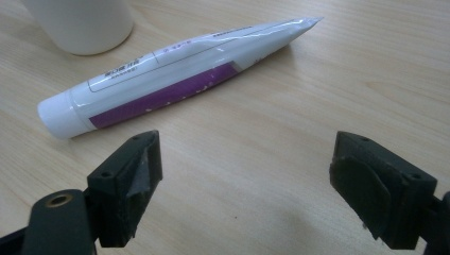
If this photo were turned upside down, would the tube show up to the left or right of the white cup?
left
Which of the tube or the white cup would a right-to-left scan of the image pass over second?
the white cup
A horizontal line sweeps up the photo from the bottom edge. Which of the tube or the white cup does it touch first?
the tube
